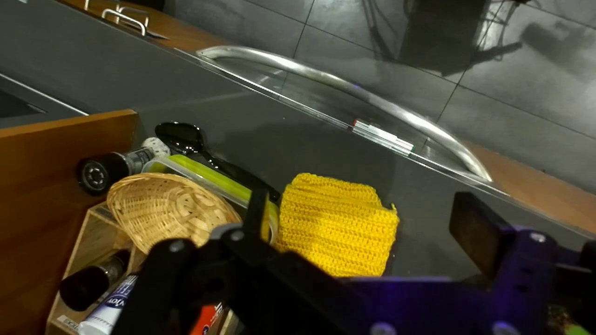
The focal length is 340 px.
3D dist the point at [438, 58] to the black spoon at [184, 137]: 39 in
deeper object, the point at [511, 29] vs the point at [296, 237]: The point at [511, 29]
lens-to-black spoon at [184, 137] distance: 22 in
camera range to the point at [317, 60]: 52 in
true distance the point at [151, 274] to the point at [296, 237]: 17 in
